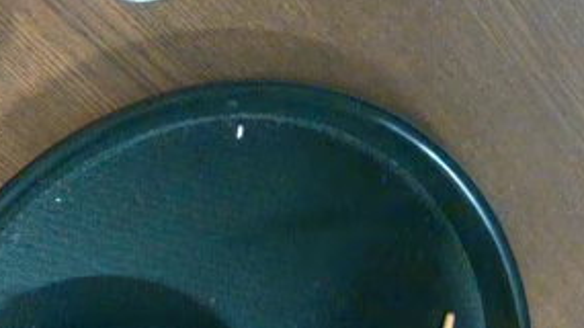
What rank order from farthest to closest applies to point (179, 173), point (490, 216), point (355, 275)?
point (490, 216), point (355, 275), point (179, 173)

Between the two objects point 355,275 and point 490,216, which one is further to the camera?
point 490,216

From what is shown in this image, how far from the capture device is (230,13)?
1.095 ft

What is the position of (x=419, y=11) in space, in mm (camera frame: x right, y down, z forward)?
(66, -82, 389)

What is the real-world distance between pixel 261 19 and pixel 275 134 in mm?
57

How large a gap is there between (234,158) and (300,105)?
42 millimetres

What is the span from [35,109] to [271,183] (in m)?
0.12

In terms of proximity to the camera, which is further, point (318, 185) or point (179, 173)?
point (318, 185)

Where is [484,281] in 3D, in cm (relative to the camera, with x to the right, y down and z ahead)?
(11.2, 7.1, 41.6)

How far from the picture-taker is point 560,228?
454 mm

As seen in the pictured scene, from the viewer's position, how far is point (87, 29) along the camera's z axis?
0.30 metres

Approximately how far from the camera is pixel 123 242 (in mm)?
310

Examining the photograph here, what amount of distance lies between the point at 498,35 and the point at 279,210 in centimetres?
17.1

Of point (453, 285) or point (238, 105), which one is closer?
point (238, 105)

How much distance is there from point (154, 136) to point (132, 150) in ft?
0.04

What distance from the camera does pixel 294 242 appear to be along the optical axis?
35.6cm

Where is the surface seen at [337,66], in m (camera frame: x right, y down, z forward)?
(0.022, -0.051, 0.366)

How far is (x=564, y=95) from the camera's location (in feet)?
1.47

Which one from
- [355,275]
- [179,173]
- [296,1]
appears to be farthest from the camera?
[355,275]

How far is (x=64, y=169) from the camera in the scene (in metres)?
0.29

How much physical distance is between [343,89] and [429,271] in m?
0.12

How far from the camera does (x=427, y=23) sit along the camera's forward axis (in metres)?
0.39

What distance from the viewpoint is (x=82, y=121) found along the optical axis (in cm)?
30.1
